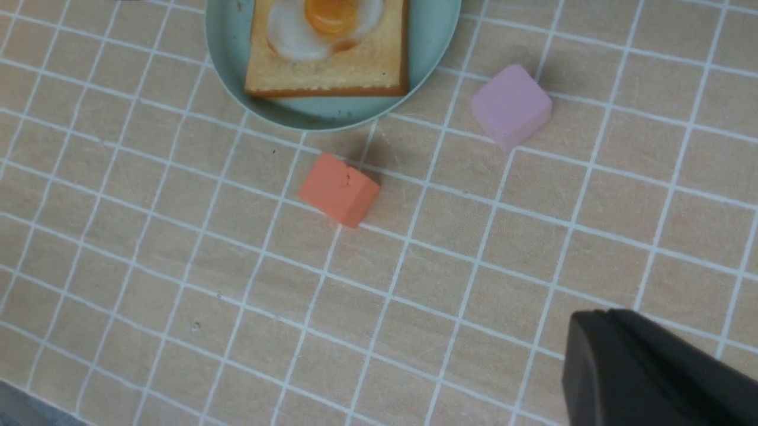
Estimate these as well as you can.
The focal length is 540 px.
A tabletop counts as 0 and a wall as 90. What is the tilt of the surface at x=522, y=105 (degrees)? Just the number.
1
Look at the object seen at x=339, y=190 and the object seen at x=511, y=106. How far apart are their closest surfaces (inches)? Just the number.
2.9
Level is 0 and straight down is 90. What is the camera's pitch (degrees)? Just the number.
73
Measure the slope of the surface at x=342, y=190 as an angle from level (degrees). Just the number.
1
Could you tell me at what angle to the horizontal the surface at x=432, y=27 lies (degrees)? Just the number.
15
